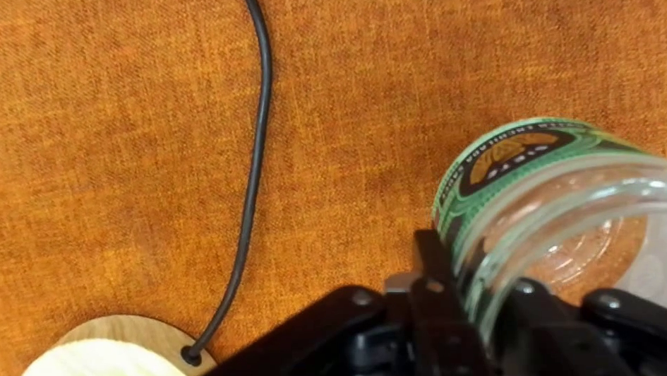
the point at (650,102) depth from viewpoint ... 25.5 cm
closer: the point at (64,143) or the point at (507,367) ... The point at (507,367)
distance from the point at (507,367) to the point at (650,102) ... 19.4 cm
measured distance the point at (426,263) to the point at (64,143) ... 23.2 cm
